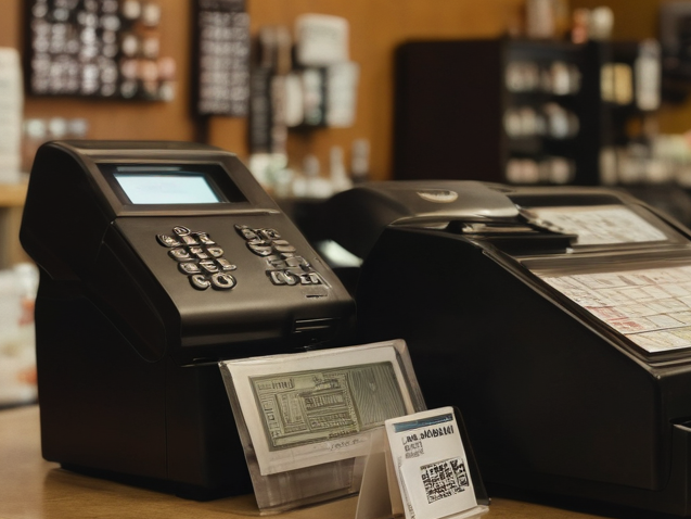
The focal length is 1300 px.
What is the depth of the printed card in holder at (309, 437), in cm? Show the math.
Endpoints: (240, 440), (422, 396)
Real size ≈ 15.6 cm
Size in pixels = √((422 - 240)² + (440 - 396)²) = 187 px
Depth = focal length · real size / size in pixels = 1300 · 15.6 / 187 = 108.4 cm
